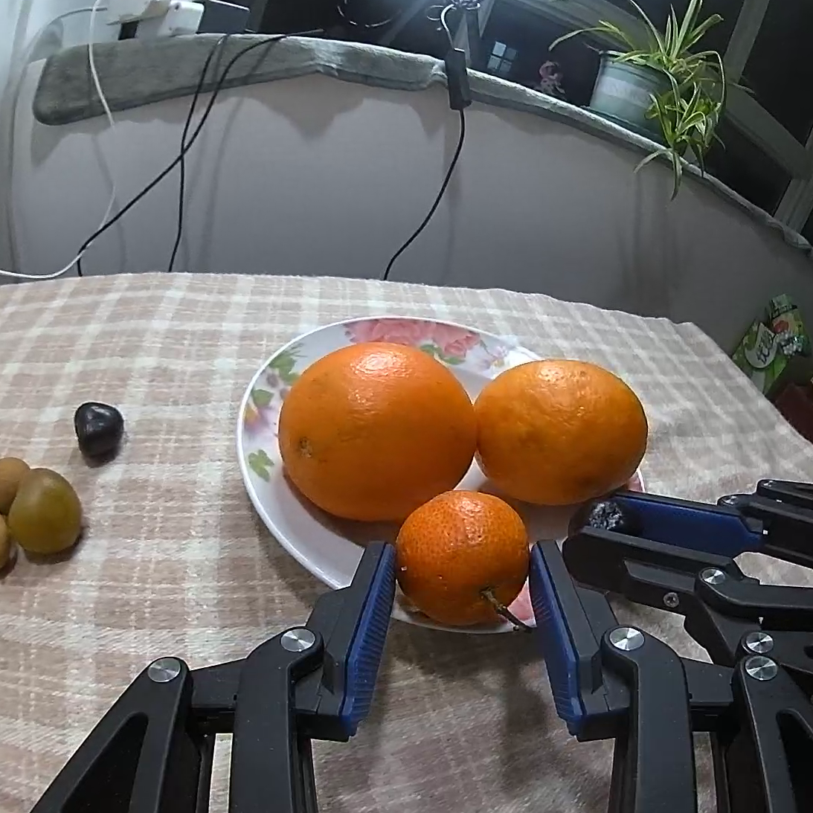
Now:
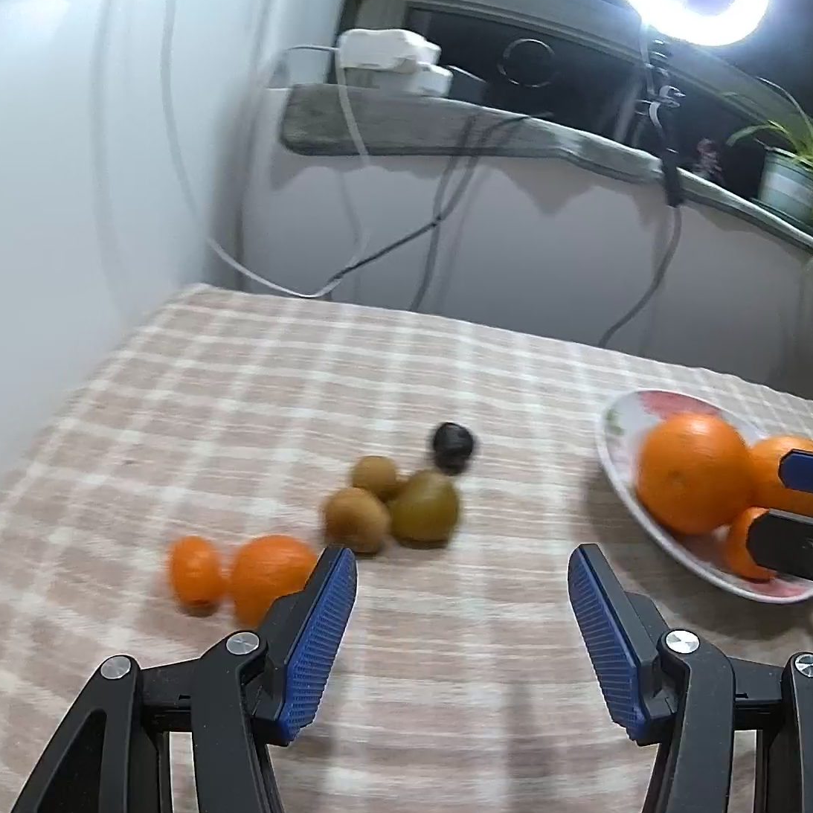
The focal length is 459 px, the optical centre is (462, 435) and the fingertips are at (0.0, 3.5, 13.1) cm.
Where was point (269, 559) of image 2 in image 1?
out of view
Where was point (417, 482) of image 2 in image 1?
[24, 485]
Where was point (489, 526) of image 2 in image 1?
[121, 527]
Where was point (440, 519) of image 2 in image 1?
[47, 527]
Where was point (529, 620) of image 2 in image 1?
[138, 653]
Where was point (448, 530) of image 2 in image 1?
[71, 537]
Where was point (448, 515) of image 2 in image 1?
[57, 520]
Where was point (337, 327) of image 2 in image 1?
[50, 307]
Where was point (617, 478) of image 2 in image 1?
[259, 447]
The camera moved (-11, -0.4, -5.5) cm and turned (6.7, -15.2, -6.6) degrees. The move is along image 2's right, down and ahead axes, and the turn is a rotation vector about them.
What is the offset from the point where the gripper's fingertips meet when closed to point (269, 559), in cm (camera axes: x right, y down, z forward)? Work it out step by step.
Same point in image 1: out of view, so can't triangulate
Estimated depth ~ 14.2 cm
Right of the camera ~ -6.6 cm
Down from the camera ~ 4.2 cm
Offset = (right, down, depth) - fingertips = (-6.6, 4.2, 14.2) - (0.0, 3.5, 13.1) = (-6.6, 0.7, 1.1) cm
Between the fingers? no
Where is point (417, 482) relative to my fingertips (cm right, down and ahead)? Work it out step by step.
Same point in image 1: (24, 485)
Lens distortion: too large to triangulate
Estimated depth ~ 20.1 cm
Right of the camera = (x - centre x) * depth / focal length = (417 - 462) * 20.1 / 459 = -2.0 cm
Down from the camera = (y - centre y) * depth / focal length = (482 - 435) * 20.1 / 459 = 2.1 cm
Offset = (right, down, depth) - fingertips = (-2.0, 2.1, 20.1) - (0.0, 3.5, 13.1) = (-2.0, -1.4, 7.0) cm
Between the fingers? no
